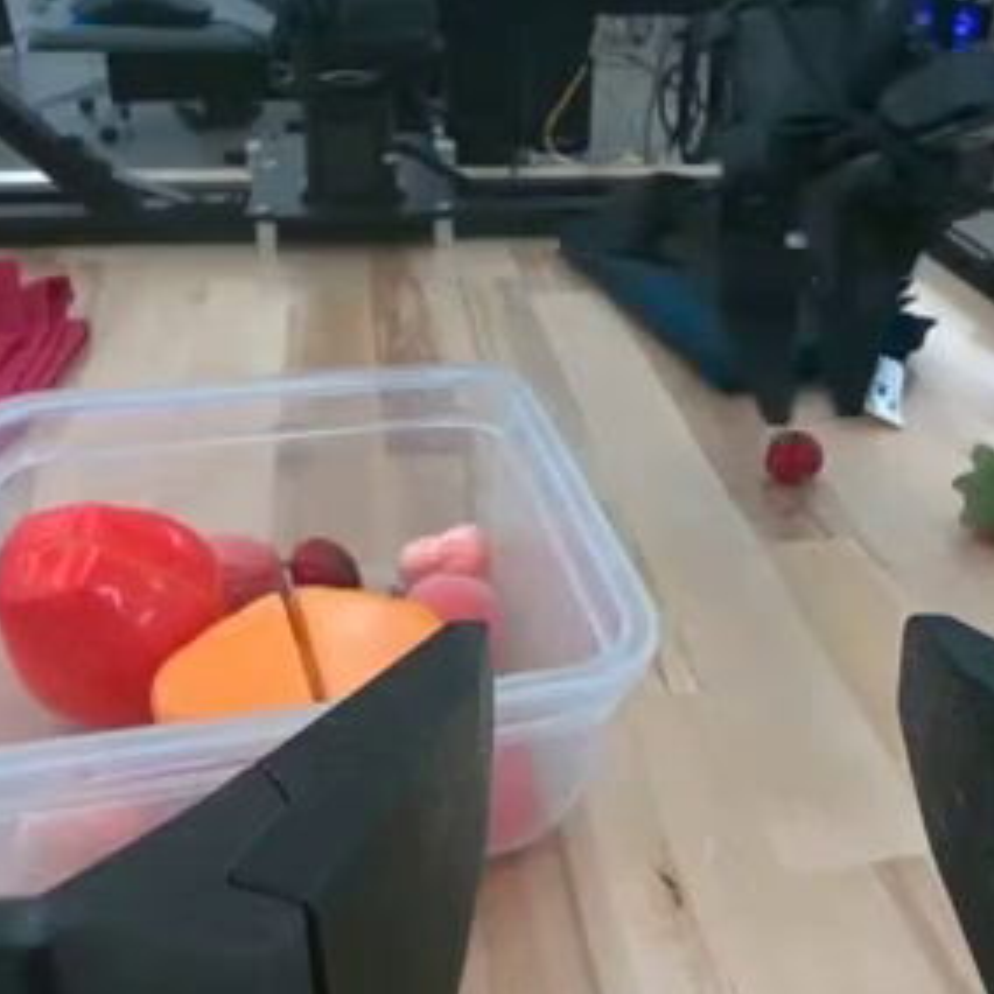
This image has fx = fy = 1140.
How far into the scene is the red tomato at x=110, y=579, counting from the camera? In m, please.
Depth: 0.290 m.
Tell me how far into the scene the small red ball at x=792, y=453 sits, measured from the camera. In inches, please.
Somewhere near 17.9 in.
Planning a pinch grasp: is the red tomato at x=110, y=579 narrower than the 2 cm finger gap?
no
